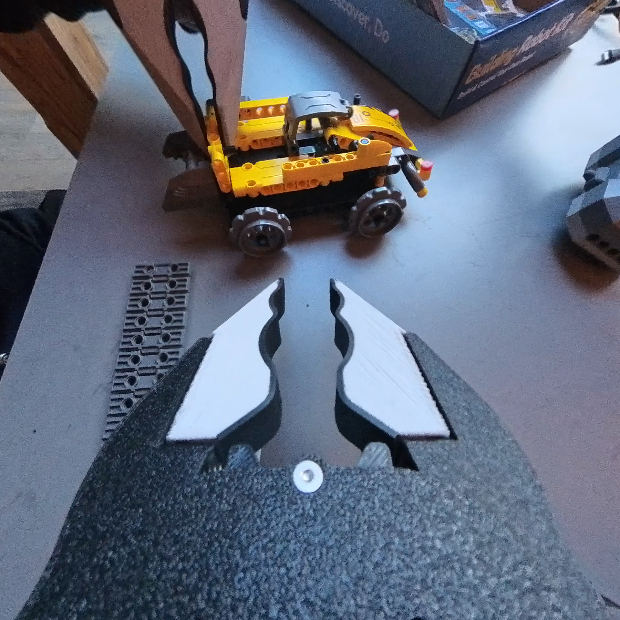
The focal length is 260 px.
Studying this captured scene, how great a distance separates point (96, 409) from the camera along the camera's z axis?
150mm

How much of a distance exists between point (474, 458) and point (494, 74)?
0.329m

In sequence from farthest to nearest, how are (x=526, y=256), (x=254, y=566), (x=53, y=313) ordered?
(x=526, y=256) > (x=53, y=313) > (x=254, y=566)

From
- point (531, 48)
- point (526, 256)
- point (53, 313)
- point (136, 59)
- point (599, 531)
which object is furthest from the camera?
point (136, 59)

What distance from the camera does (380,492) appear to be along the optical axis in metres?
0.049

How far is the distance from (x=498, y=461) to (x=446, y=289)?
0.474ft

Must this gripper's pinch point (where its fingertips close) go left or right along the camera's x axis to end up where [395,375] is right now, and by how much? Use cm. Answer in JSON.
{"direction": "right", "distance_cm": 2.7}

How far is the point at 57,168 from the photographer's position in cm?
111.8

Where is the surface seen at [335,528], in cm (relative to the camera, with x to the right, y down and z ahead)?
(0.4, 3.8, 4.5)

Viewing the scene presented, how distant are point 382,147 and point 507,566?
0.186 meters

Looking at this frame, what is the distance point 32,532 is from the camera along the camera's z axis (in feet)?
0.423

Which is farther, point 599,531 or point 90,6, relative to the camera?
point 90,6

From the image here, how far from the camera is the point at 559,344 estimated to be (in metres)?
0.170

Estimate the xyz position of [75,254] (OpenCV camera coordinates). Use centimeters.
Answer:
(-16.7, -3.9, 18.5)

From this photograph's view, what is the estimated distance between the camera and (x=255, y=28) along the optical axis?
29.1 cm

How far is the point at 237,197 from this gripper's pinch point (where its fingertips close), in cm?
7.8

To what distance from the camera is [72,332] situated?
0.165 m

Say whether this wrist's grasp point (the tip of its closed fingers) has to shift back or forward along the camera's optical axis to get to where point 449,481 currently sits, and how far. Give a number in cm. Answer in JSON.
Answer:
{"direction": "back", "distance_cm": 9.8}

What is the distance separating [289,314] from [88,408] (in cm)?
12.8

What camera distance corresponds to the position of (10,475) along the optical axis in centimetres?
13.7

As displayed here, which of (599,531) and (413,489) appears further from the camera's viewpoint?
(599,531)

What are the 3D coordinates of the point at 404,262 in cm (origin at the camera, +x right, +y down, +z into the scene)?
(6.9, -3.5, 19.1)

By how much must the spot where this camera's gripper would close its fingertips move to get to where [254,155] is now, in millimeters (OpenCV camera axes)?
(-37, -92, 26)

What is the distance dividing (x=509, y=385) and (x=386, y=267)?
107mm

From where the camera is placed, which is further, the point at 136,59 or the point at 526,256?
the point at 136,59

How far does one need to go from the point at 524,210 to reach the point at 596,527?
0.209 meters

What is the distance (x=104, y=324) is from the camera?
0.168 m
